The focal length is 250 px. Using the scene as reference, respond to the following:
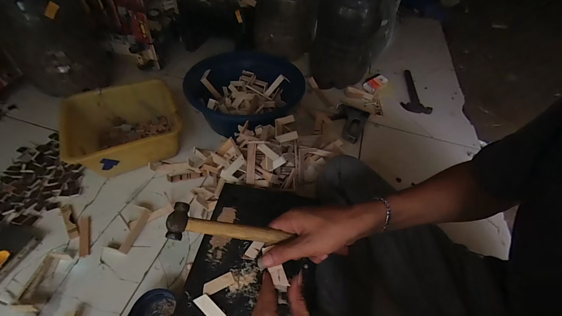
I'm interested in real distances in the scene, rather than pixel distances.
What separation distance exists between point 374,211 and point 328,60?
0.733 m

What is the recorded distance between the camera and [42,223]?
0.575 meters

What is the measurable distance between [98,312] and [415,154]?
888mm

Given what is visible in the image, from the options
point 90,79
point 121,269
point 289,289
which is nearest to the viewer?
point 289,289

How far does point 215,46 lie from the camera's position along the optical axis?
1079 millimetres

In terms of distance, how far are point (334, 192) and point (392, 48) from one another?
97.3cm

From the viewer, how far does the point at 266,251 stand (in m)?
0.333

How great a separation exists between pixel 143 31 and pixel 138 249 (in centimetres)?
69.8

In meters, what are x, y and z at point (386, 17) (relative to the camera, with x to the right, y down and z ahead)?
(0.443, -0.586, 1.059)

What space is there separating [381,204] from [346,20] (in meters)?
0.668

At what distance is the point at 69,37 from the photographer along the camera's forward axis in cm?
78.7

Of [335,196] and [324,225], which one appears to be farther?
[335,196]

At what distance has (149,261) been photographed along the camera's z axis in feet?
1.776

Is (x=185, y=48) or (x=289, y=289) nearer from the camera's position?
(x=289, y=289)

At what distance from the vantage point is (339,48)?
2.798 feet

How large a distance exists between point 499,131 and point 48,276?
1.578 metres

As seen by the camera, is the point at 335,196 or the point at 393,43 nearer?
the point at 335,196

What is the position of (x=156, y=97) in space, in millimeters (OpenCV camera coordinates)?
(-379, -183, 769)

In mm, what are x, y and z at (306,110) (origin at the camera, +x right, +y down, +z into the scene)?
(88, -163, 873)

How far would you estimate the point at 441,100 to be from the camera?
1.007m

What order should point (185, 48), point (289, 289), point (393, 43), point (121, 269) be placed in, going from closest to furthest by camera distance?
1. point (289, 289)
2. point (121, 269)
3. point (185, 48)
4. point (393, 43)

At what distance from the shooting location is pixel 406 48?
1.264 metres

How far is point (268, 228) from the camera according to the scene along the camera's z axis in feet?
1.119
